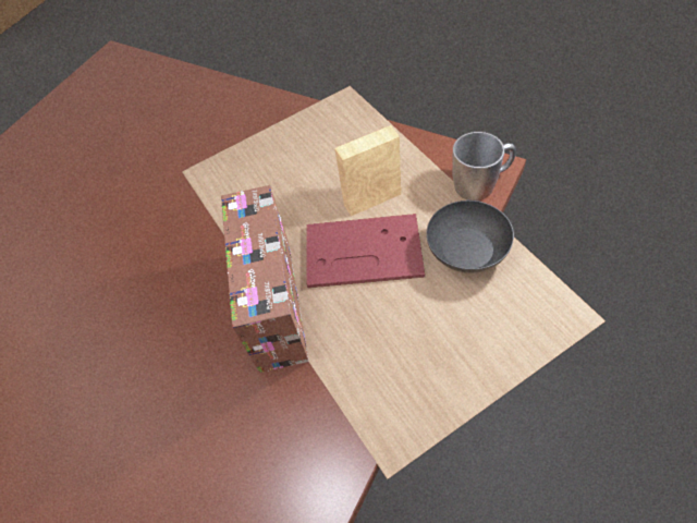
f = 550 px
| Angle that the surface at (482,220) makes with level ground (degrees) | 49 degrees |
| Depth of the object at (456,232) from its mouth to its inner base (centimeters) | 3.8 centimetres |
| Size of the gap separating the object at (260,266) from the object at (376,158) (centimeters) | 11.0 centimetres |
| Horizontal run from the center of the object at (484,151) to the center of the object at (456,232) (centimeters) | 13.1 centimetres |
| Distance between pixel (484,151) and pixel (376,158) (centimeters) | 19.1 centimetres |
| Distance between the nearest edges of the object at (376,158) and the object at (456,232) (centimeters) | 9.0 centimetres |
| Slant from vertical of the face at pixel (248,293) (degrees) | 90 degrees |
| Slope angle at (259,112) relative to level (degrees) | 0 degrees |
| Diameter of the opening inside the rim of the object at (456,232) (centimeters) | 12.3 centimetres |
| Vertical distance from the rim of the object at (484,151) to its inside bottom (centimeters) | 8.2 centimetres |
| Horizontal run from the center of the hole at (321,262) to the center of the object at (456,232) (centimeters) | 22.4 centimetres |
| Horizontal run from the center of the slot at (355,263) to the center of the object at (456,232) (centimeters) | 17.2 centimetres |
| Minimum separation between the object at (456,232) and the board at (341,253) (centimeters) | 2.0 centimetres |
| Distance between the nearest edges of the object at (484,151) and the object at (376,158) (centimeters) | 8.2 centimetres |
